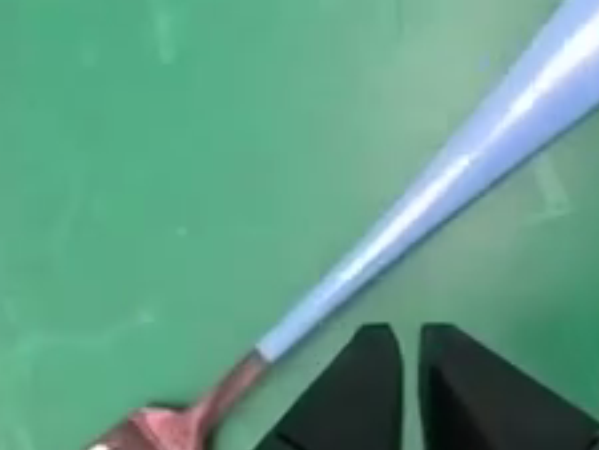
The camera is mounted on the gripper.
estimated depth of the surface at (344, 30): 155 mm
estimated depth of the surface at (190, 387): 170 mm
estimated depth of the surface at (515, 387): 85 mm
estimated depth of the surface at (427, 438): 96 mm
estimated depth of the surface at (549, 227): 141 mm
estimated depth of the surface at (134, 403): 175 mm
